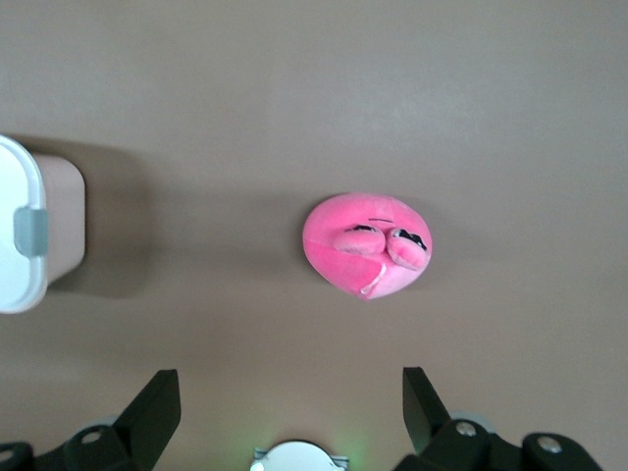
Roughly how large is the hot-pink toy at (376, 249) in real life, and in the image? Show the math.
Actual span ≈ 17.6 cm
Opposite edges: (315, 208), (417, 277)
Span in pixels = √((417 − 315)² + (277 − 208)²) = 123 px
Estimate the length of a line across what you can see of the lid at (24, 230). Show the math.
Actual span ≈ 22.7 cm
Opposite edges: (24, 148), (24, 310)
Span in pixels = 310 − 148 = 162 px
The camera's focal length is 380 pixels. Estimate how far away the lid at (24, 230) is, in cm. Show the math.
Distance from the camera = focal length × actual span / span in pixels = 380 × 22.7 / 162 = 53.2 cm
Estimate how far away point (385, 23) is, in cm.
55.9
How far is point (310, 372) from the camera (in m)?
0.702
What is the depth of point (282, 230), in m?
0.641
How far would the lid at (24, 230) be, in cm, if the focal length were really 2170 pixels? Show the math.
Distance from the camera = focal length × actual span / span in pixels = 2170 × 22.7 / 162 = 304.1 cm
